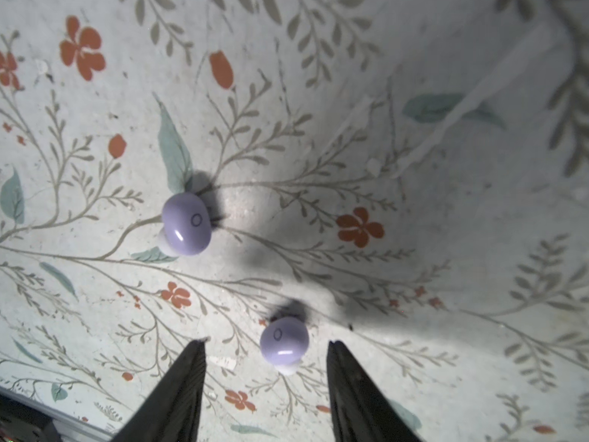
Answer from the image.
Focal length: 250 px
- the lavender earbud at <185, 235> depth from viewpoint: 85 mm
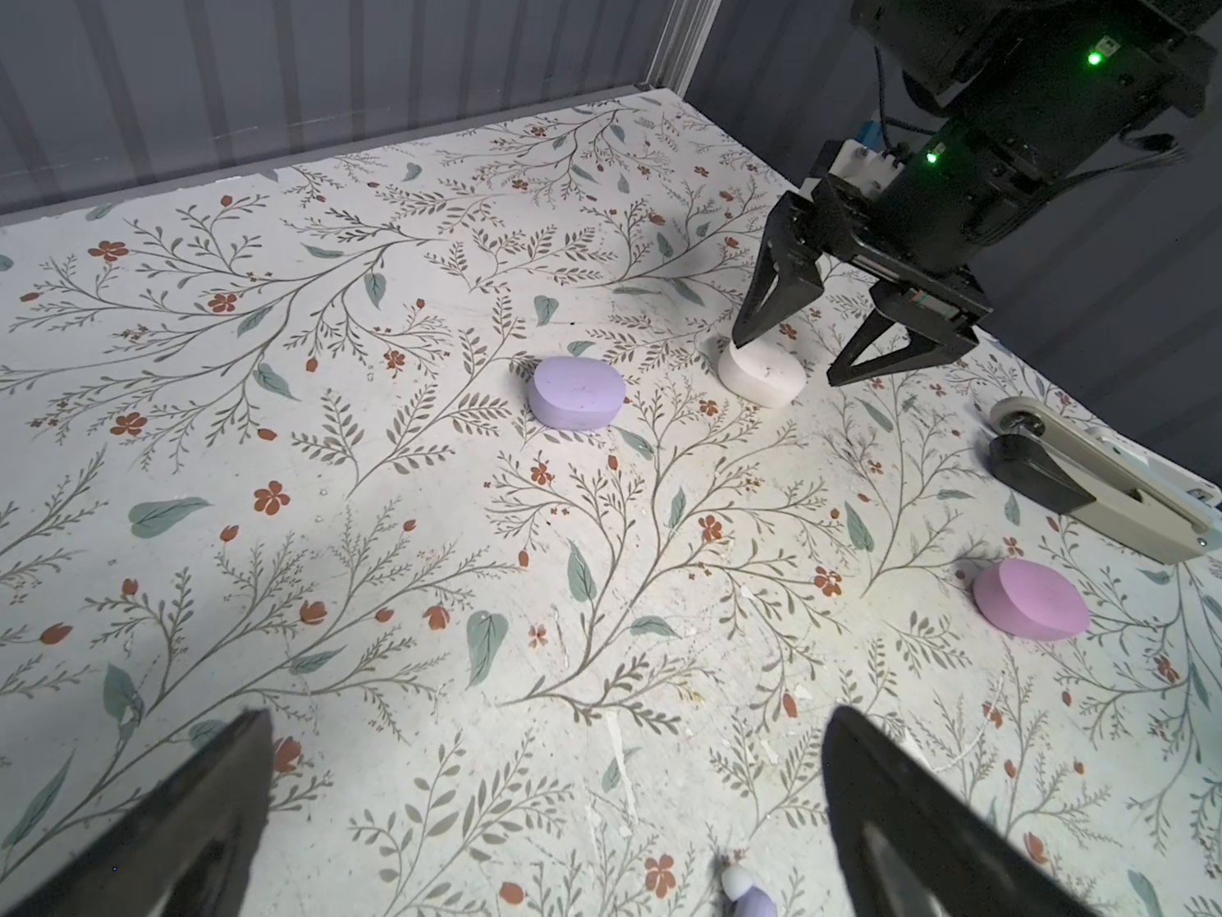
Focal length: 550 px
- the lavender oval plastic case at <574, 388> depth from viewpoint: 334 mm
